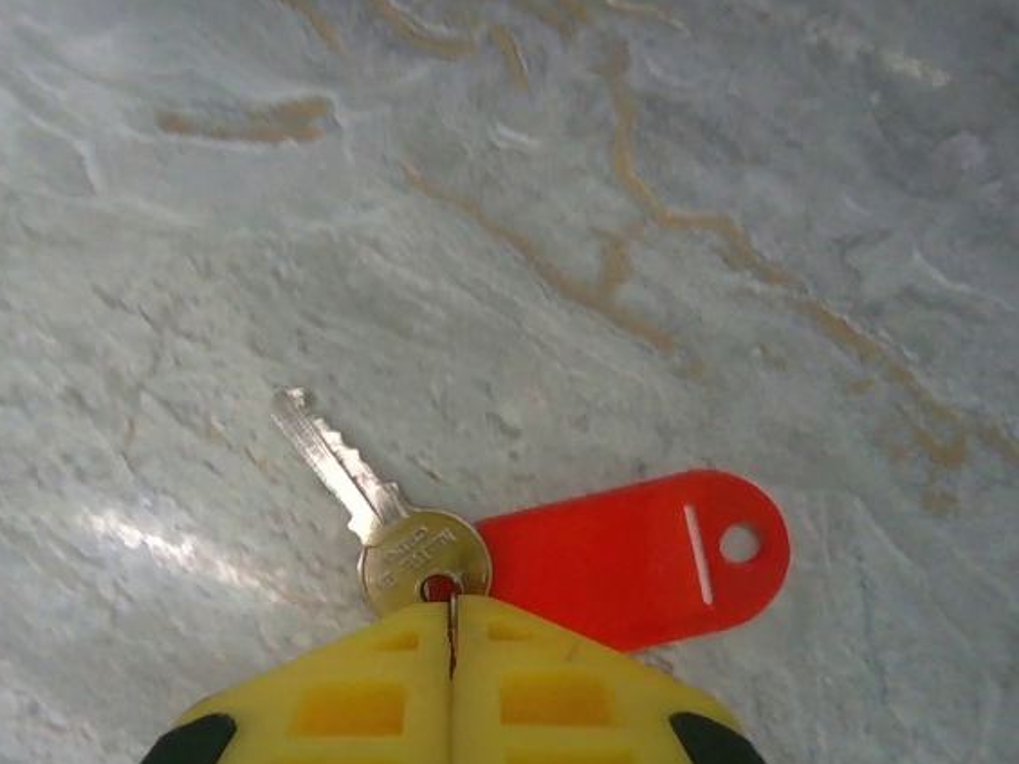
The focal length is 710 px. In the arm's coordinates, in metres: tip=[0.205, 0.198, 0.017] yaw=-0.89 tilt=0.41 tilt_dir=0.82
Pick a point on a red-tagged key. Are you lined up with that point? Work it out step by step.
Red-tagged key: pixel (680, 555)
Where the gripper would land: (454, 622)
Gap right in the image ≈ 0.031 m
Gap up in the image ≈ 0.010 m
Image right, in the arm's axes = (cos(yaw), sin(yaw)) = (cos(-0.89), sin(-0.89)) = (0.629, -0.777)
Image up, in the arm's axes = (-sin(yaw), cos(yaw)) = (0.777, 0.629)
Move = gap right × image right + gap up × image up = 0.031 × (0.629, -0.777) + 0.010 × (0.777, 0.629) = (0.027, -0.018) m
Target = tip + move = (0.205, 0.198) + (0.027, -0.018) = (0.232, 0.180) m
Distance to move = √(0.027² + (-0.018)²) = 0.032 m
Lined up (within 0.02 m)? 0.032 ≥ 0.02, so no
